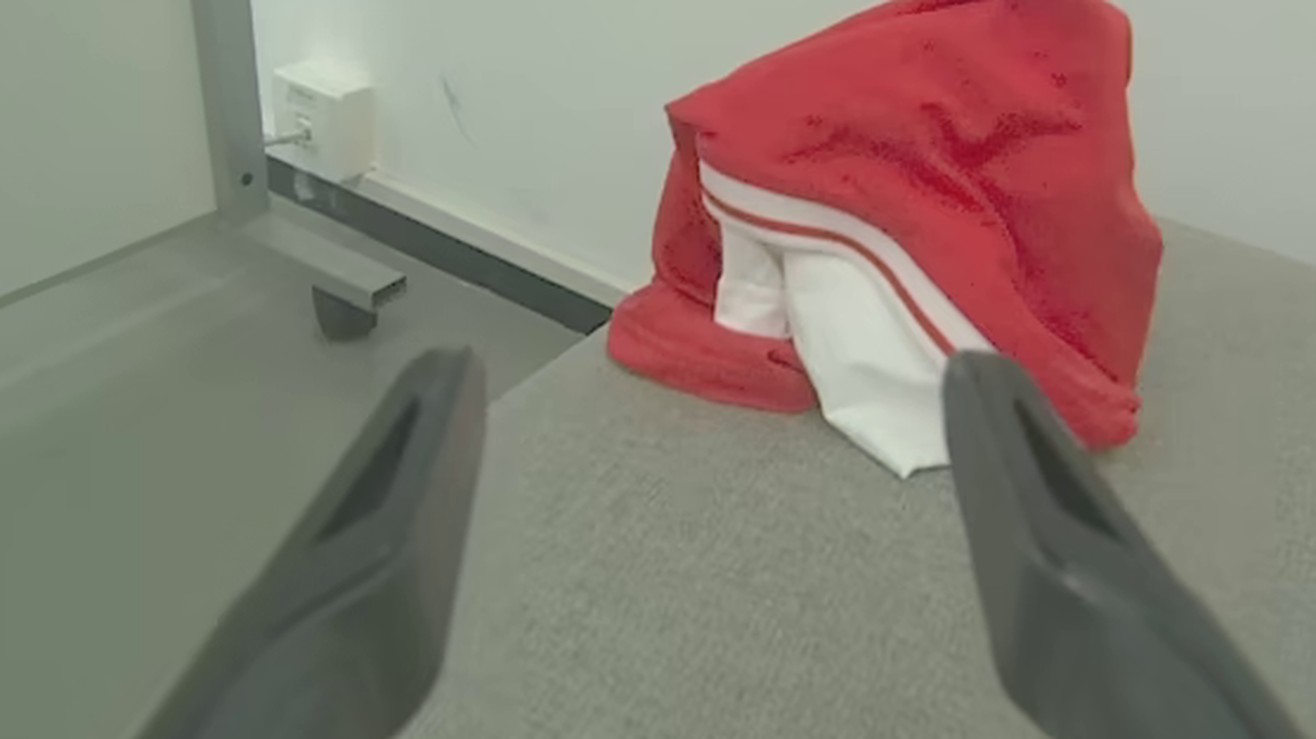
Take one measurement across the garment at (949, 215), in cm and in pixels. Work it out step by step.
True size ≈ 15.8 cm
Opposite edges: (655, 254), (1135, 191)
Size in the image = √((1135 - 655)² + (254 - 191)²) = 484 px
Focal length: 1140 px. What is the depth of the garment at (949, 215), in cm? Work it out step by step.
Distance from the camera = focal length × true size / size in the image = 1140 × 15.8 / 484 = 37.2 cm
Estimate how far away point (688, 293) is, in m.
0.398
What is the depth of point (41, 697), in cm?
62.2
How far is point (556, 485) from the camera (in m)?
0.347
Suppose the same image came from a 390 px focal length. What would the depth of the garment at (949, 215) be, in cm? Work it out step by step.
Distance from the camera = focal length × true size / size in the image = 390 × 15.8 / 484 = 12.7 cm
